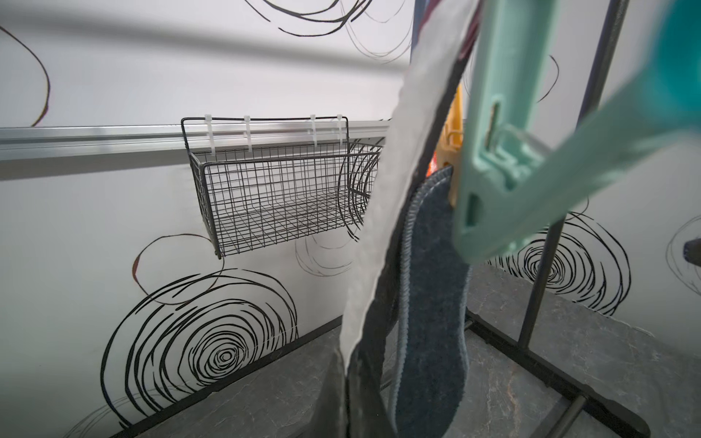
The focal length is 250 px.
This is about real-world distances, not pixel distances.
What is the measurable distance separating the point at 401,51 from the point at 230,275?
1.741 feet

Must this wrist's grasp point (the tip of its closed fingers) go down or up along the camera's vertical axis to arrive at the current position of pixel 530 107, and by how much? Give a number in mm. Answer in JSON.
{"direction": "up", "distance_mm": 78}

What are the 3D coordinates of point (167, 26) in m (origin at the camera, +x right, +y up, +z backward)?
(-0.223, 0.226, -0.302)

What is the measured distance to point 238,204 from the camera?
40.6cm

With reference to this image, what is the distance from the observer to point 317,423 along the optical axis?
0.060 meters

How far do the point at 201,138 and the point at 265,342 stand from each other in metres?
0.392

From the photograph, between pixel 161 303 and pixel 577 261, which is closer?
pixel 161 303

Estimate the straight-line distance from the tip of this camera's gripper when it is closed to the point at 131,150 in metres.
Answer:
0.351

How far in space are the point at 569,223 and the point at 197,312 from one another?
33.57 inches

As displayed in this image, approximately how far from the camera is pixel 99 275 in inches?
13.41

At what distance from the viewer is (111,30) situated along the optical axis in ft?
0.910

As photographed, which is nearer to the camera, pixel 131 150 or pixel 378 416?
pixel 378 416

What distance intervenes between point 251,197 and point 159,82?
18.1 centimetres

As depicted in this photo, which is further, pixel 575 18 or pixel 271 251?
pixel 575 18

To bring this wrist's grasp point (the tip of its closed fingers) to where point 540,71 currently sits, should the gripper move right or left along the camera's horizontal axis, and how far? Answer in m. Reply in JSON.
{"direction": "right", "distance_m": 0.049}

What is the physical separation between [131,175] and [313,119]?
0.881 feet

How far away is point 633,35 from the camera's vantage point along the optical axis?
0.463 meters

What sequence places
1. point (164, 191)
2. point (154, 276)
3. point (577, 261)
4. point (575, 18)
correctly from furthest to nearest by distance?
point (577, 261) > point (575, 18) > point (154, 276) > point (164, 191)

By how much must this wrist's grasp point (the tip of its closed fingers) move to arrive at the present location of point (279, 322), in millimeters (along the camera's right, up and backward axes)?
(-148, -152, -429)

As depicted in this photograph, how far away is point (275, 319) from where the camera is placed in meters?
0.520

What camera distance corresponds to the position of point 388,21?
462mm

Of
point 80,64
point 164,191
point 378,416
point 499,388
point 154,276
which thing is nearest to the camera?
point 378,416

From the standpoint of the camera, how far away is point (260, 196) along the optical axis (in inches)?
16.78

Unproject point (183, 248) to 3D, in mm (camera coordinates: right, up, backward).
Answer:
(-265, -40, -393)

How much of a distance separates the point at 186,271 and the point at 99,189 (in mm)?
156

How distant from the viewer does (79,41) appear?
0.877 feet

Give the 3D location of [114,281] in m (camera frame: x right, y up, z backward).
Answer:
(-0.337, -0.082, -0.352)
